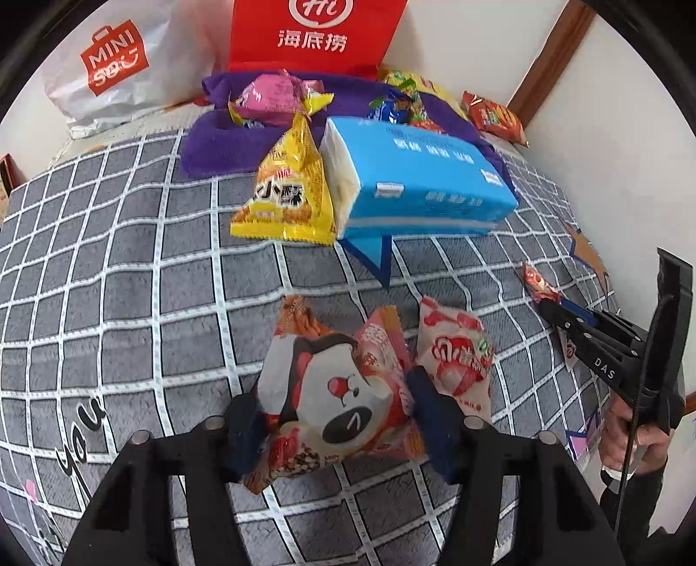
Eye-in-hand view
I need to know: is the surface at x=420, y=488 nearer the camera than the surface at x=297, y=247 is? Yes
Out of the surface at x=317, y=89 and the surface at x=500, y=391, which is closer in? The surface at x=500, y=391
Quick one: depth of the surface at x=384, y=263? About 18 cm
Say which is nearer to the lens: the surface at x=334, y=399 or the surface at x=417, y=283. The surface at x=334, y=399
